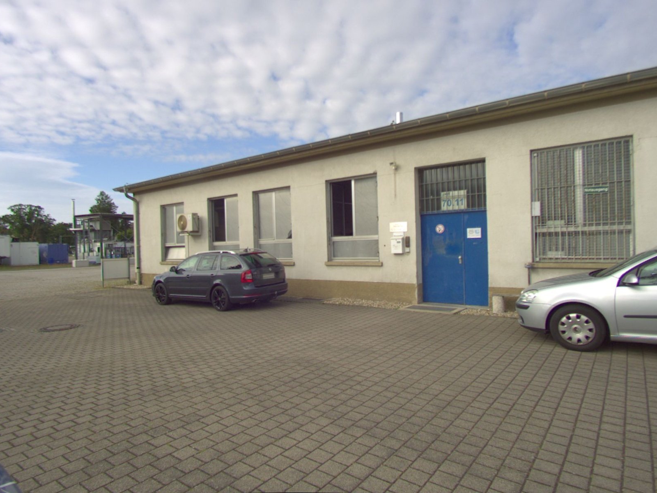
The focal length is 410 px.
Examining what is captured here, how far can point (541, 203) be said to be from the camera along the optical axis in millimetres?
8573

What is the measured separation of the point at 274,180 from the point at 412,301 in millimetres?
5532

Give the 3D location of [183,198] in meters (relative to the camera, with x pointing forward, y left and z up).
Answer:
(15.25, 5.52, 1.78)

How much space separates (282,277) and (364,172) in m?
3.38

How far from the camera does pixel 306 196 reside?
11.8m

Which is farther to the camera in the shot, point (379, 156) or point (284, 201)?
point (284, 201)

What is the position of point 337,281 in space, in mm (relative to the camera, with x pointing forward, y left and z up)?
(11286, -230, -922)

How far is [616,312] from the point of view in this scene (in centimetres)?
547

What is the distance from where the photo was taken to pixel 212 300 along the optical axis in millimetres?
10049

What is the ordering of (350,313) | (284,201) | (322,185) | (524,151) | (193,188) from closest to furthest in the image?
(524,151)
(350,313)
(322,185)
(284,201)
(193,188)

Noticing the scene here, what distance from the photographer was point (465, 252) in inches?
379

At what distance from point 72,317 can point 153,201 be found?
6.73 metres

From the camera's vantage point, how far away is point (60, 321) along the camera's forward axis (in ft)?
34.0

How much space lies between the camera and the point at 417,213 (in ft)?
32.7

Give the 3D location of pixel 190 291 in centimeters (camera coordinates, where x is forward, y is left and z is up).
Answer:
(1060, 366, -115)

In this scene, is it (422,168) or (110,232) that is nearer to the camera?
(422,168)

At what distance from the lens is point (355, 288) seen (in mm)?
10975

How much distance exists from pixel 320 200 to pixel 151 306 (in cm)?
621

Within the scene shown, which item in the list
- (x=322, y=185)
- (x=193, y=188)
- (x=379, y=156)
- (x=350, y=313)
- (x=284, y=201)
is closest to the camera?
(x=350, y=313)

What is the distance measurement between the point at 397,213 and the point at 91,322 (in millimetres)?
8098

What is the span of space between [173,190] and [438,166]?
10.5 metres

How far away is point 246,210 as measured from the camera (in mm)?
13272

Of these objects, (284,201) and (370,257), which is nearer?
(370,257)
